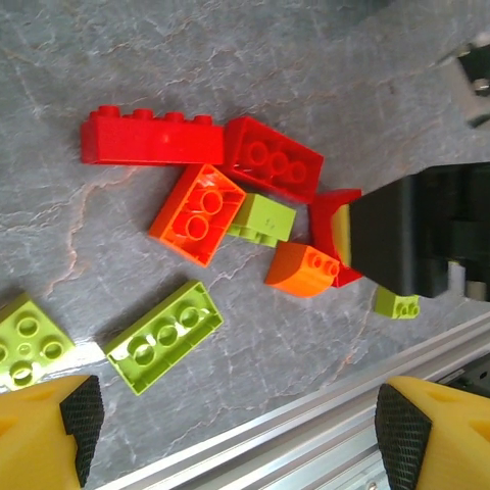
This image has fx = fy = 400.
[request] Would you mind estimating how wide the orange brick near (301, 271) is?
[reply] About 0.040m.
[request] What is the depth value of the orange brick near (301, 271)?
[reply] About 0.249m.
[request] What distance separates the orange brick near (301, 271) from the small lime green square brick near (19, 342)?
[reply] About 0.157m.
